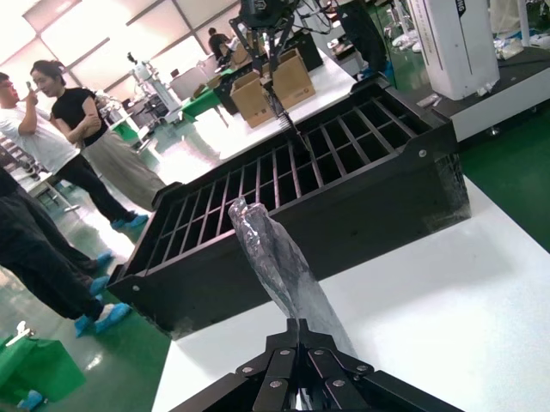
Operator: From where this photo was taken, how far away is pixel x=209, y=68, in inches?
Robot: 278.0 in.
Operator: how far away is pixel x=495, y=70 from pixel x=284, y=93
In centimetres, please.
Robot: 100.5 cm.
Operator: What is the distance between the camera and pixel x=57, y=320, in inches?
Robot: 103.7 in.
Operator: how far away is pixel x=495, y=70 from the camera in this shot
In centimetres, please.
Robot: 152.7 cm.
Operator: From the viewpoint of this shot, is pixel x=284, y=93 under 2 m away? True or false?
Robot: True.
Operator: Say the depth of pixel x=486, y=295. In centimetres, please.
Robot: 40.0 cm.
